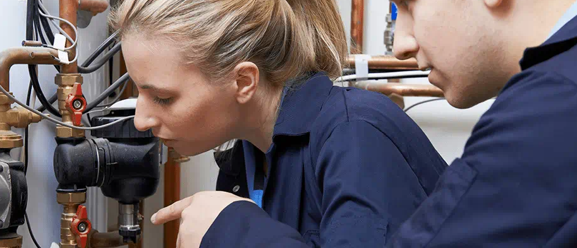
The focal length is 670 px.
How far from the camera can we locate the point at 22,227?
1.34m

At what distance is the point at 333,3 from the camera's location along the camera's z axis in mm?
1150

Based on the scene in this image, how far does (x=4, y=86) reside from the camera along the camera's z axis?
1187 mm

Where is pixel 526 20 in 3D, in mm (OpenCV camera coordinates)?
(202, -88, 566)

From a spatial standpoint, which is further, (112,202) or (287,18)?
(112,202)

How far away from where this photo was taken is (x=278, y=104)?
1079mm

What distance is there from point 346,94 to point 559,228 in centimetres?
57

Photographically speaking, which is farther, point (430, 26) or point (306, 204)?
point (306, 204)

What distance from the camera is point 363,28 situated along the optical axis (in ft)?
7.36

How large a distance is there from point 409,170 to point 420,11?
0.99 ft

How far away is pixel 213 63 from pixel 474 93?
0.48 m

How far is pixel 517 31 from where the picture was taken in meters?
0.57

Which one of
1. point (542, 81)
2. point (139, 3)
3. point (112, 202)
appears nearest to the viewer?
point (542, 81)

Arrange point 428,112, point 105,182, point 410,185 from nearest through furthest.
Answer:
point 410,185, point 105,182, point 428,112

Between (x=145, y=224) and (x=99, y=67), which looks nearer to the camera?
(x=99, y=67)

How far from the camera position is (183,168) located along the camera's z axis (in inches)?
80.0

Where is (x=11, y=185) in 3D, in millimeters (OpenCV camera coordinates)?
(-481, 107, 1171)

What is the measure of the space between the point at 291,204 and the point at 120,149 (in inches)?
20.7

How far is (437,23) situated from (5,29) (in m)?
0.96

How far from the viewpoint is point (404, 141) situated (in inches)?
34.9

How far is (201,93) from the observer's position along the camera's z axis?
1020mm

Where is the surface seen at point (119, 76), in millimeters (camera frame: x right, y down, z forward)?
(-445, -126, 1768)

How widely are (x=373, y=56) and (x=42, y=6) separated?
0.92 metres
